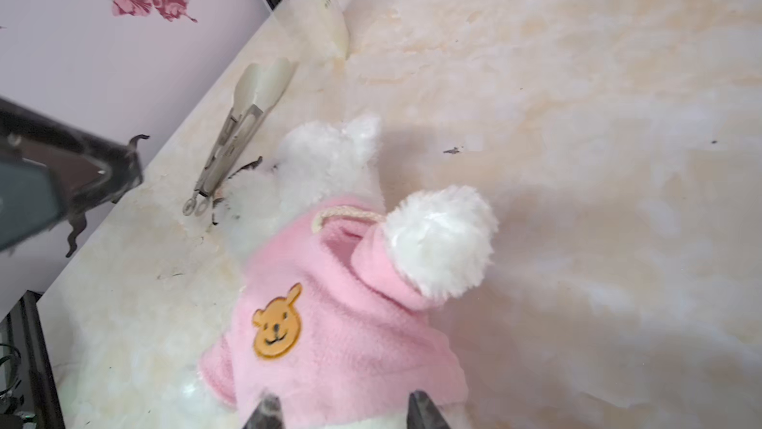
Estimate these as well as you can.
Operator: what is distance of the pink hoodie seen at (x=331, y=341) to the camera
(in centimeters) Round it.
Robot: 15 cm
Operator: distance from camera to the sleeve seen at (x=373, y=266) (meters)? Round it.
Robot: 0.15 m
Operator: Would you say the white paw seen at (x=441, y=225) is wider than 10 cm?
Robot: No
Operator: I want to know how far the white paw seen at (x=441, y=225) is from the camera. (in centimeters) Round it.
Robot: 13 cm
